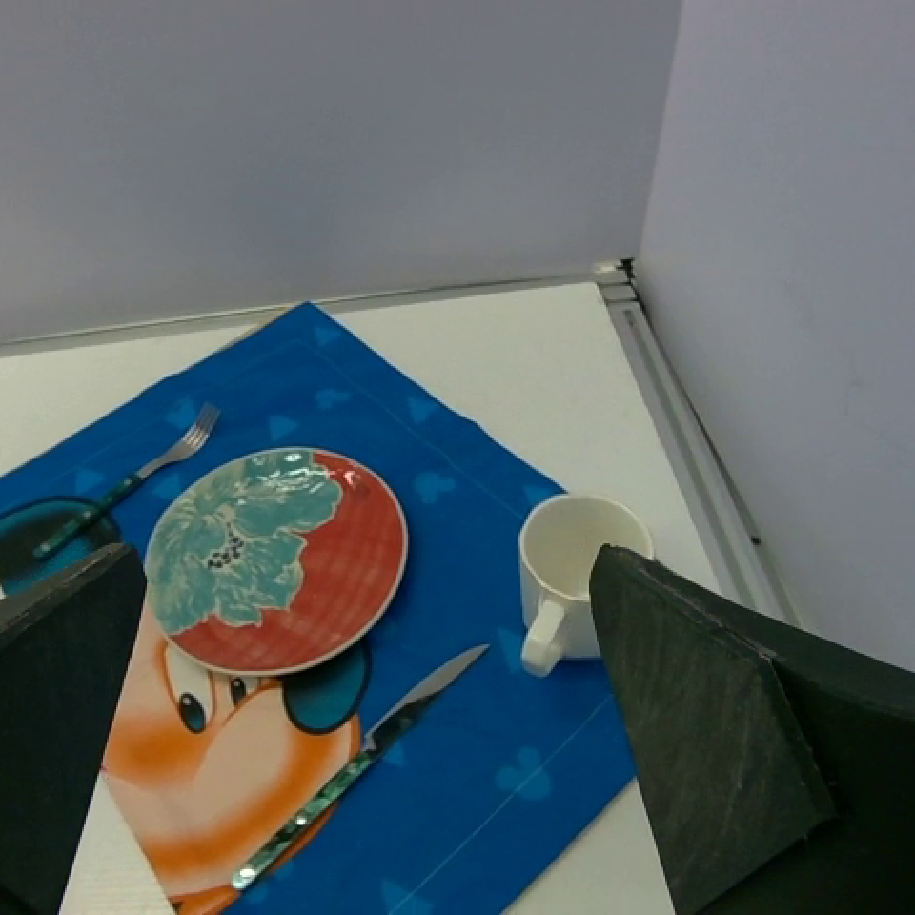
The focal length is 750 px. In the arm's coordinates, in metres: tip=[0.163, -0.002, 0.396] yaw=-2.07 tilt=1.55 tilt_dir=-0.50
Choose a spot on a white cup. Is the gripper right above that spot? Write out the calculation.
White cup: pixel (565, 532)
Where the gripper would land: (444, 907)
Offset right in the picture: about 0.098 m
Offset up in the picture: about 0.206 m
Picture right, in the arm's axes = (cos(yaw), sin(yaw)) = (cos(-2.07), sin(-2.07)) = (-0.479, -0.878)
Picture up, in the arm's axes = (-sin(yaw), cos(yaw)) = (0.878, -0.479)
Move = offset right * picture right + offset up * picture up = 0.098 * (-0.479, -0.878) + 0.206 * (0.878, -0.479) = (0.134, -0.185) m
Goal = tip + move = (0.163, -0.002) + (0.134, -0.185) = (0.297, -0.187) m
Length of the move = sqrt(0.134^2 + (-0.185)^2) = 0.228 m
Lined up (within 0.02 m)? 0.228 >= 0.02, so no
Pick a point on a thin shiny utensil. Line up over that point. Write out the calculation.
Thin shiny utensil: pixel (399, 719)
Where the gripper would land: (444, 907)
Offset right in the picture: about -0.025 m
Offset up in the picture: about 0.116 m
Picture right, in the arm's axes = (cos(yaw), sin(yaw)) = (cos(-2.07), sin(-2.07)) = (-0.479, -0.878)
Picture up, in the arm's axes = (-sin(yaw), cos(yaw)) = (0.878, -0.479)
Move = offset right * picture right + offset up * picture up = -0.025 * (-0.479, -0.878) + 0.116 * (0.878, -0.479) = (0.114, -0.034) m
Goal = tip + move = (0.163, -0.002) + (0.114, -0.034) = (0.277, -0.036) m
Length of the move = sqrt(0.114^2 + (-0.034)^2) = 0.119 m
Lined up before the move (within 0.02 m)? 0.119 >= 0.02, so no
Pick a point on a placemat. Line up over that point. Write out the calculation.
Placemat: pixel (517, 757)
Where the gripper would land: (444, 907)
Offset right in the picture: about 0.054 m
Offset up in the picture: about 0.087 m
Picture right, in the arm's axes = (cos(yaw), sin(yaw)) = (cos(-2.07), sin(-2.07)) = (-0.479, -0.878)
Picture up, in the arm's axes = (-sin(yaw), cos(yaw)) = (0.878, -0.479)
Move = offset right * picture right + offset up * picture up = 0.054 * (-0.479, -0.878) + 0.087 * (0.878, -0.479) = (0.051, -0.089) m
Goal = tip + move = (0.163, -0.002) + (0.051, -0.089) = (0.214, -0.091) m
Length of the move = sqrt(0.051^2 + (-0.089)^2) = 0.103 m
Lined up before the move (within 0.02 m)? 0.103 >= 0.02, so no
